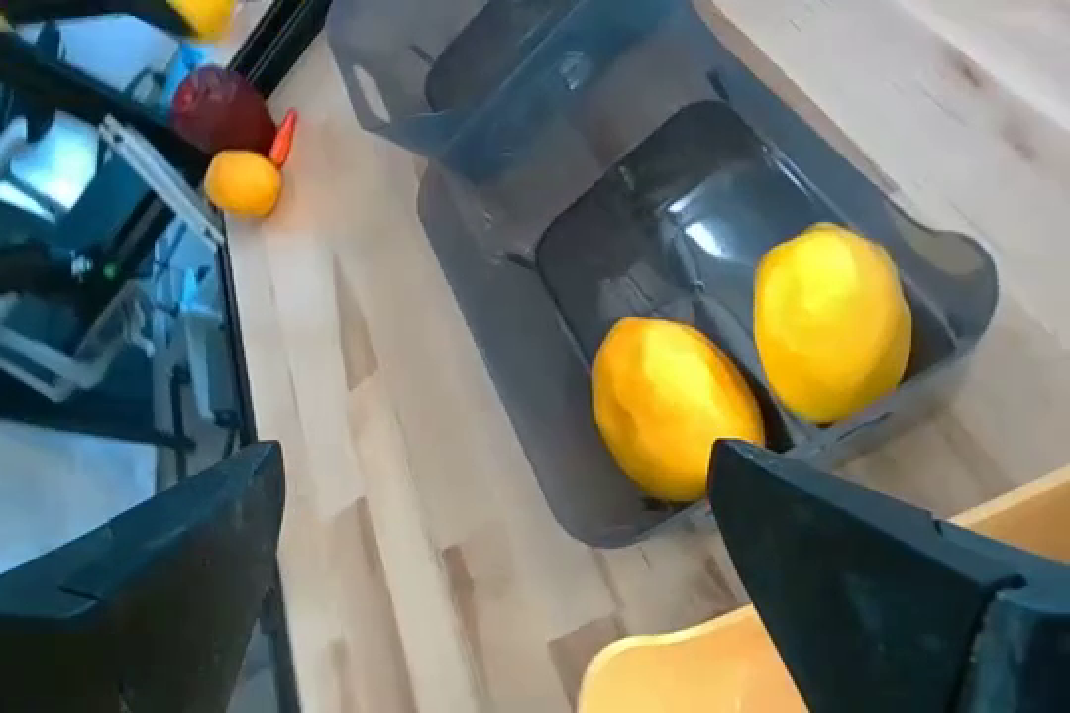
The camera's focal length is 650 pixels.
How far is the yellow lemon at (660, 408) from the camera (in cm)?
24.2
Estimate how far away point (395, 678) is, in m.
0.346
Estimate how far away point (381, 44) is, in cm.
42.6
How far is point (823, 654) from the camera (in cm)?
8.1
